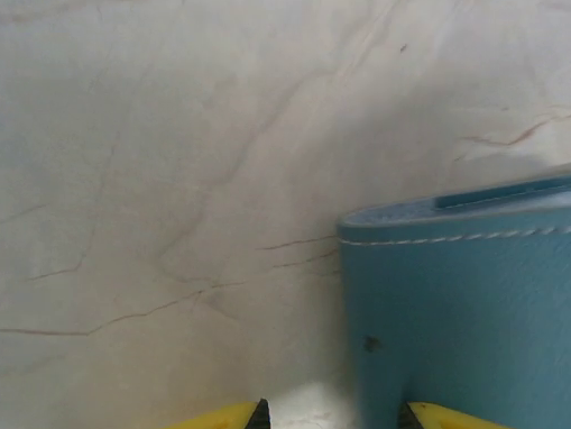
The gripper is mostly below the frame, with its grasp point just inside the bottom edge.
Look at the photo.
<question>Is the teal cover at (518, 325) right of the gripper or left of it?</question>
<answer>Right.</answer>
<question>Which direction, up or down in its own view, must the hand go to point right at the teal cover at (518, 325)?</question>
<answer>Up.</answer>
